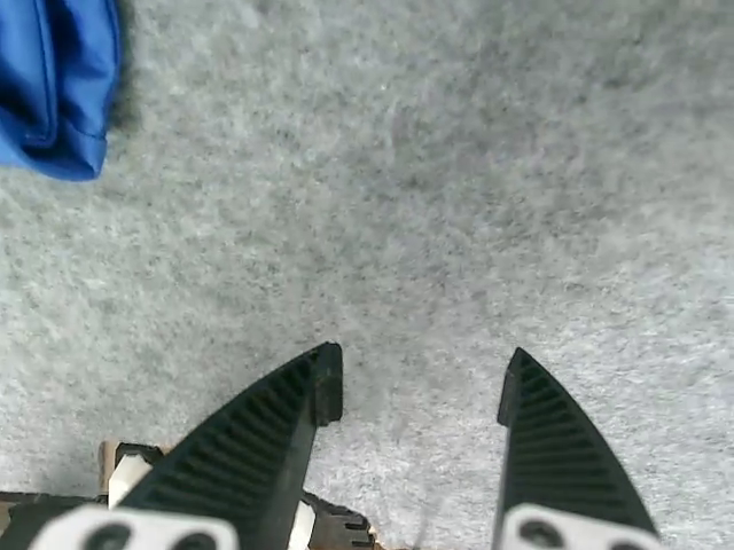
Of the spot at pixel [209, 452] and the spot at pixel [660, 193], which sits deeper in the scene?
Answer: The spot at pixel [660, 193].
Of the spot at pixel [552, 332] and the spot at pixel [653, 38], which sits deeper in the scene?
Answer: The spot at pixel [552, 332].
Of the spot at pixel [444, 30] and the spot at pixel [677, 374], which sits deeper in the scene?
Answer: The spot at pixel [677, 374].
